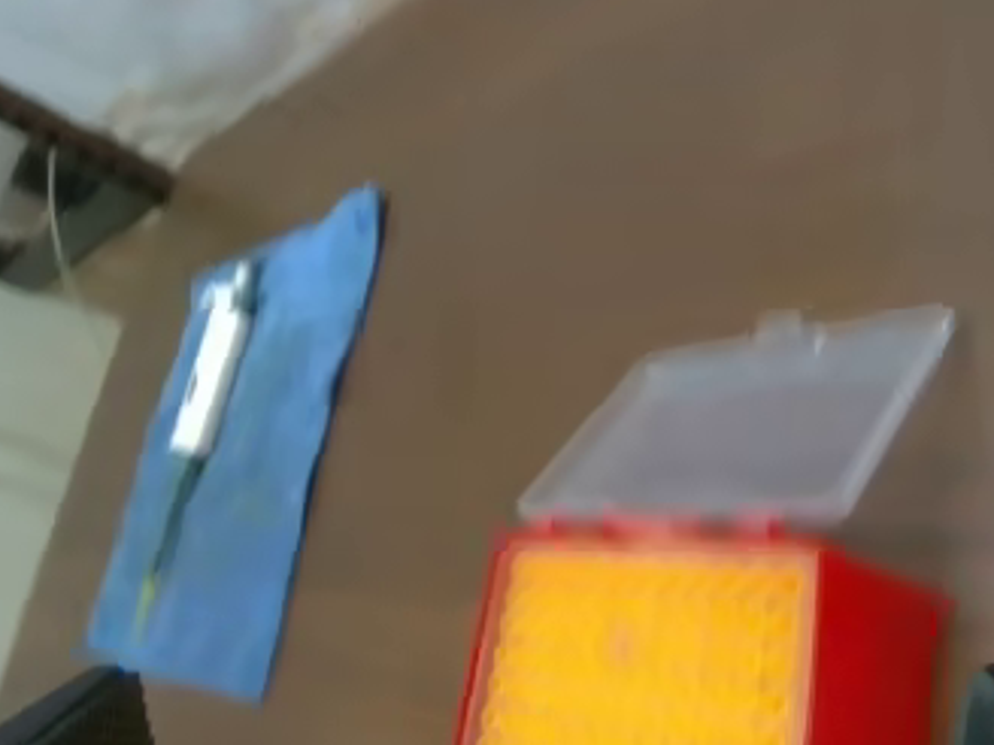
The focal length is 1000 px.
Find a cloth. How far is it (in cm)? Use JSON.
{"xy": [207, 643], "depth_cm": 58.2}
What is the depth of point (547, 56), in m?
0.531
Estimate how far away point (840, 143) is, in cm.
35.1
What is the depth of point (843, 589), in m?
0.232
